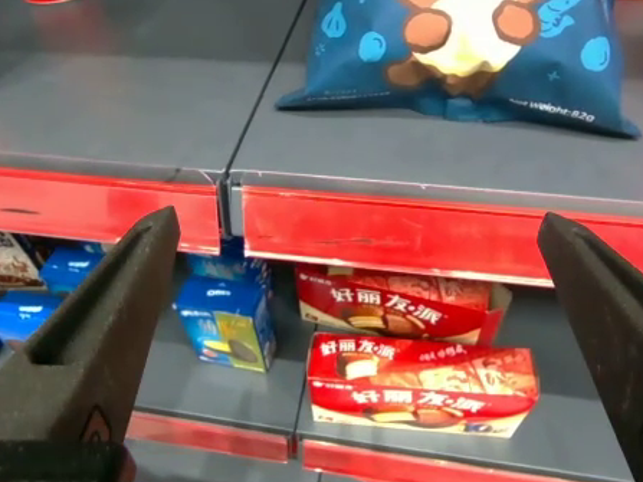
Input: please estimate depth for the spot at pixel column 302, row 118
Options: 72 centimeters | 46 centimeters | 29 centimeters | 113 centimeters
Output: 29 centimeters
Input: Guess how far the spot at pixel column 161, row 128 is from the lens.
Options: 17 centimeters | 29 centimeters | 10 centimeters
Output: 29 centimeters
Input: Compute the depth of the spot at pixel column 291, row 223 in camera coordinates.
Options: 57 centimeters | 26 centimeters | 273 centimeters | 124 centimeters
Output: 26 centimeters
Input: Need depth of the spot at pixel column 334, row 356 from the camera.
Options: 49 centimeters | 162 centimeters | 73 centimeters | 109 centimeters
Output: 49 centimeters
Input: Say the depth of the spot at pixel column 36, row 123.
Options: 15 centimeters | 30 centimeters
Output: 30 centimeters
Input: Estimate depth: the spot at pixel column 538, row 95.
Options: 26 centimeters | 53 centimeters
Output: 26 centimeters
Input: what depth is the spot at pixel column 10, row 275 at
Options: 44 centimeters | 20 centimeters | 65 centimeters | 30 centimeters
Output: 65 centimeters
